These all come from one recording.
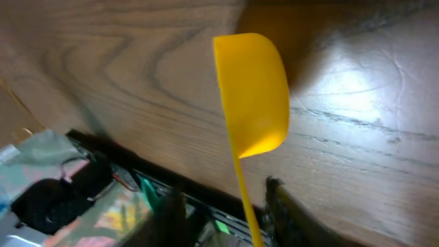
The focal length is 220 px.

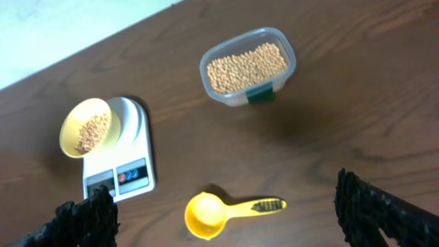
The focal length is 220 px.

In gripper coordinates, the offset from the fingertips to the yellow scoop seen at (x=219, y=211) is 0.00 metres right, 0.20 metres down and 0.19 metres forward.
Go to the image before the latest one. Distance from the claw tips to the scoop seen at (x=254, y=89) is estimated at 0.05 metres.
